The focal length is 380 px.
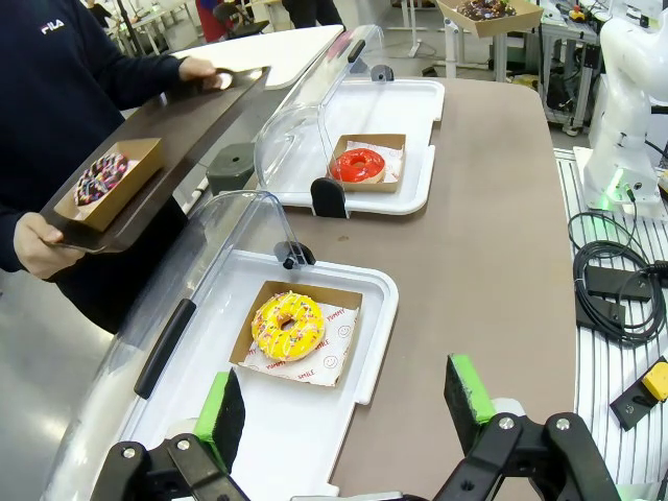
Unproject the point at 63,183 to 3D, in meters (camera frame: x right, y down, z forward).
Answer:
(-0.423, -0.113, 0.481)

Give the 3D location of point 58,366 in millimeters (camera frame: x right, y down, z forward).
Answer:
(-1508, 615, 1632)

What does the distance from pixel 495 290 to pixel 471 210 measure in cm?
15.6

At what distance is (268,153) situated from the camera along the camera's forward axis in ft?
2.143

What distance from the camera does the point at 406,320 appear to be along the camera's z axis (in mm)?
482

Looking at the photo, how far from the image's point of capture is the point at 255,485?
368 mm

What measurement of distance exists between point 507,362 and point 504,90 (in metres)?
0.703

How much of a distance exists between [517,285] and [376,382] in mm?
237

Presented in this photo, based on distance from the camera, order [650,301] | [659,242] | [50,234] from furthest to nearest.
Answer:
[659,242]
[650,301]
[50,234]

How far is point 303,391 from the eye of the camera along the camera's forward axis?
437mm

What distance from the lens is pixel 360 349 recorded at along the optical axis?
453 mm

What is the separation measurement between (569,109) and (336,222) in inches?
92.44

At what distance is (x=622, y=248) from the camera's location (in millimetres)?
621

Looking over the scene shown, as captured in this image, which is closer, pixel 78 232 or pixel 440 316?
pixel 78 232

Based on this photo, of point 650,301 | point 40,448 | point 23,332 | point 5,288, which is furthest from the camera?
point 5,288

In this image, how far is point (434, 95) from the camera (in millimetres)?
792

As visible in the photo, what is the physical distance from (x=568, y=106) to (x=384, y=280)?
7.938 ft

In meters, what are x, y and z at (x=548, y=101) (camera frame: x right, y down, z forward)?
(1.481, -1.054, 2.153)

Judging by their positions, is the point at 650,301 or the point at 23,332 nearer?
the point at 650,301

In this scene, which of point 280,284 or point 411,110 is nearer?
point 280,284

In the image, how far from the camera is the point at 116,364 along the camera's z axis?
1.580ft

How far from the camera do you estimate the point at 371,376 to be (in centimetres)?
41.5

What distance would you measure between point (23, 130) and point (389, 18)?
13.870 feet
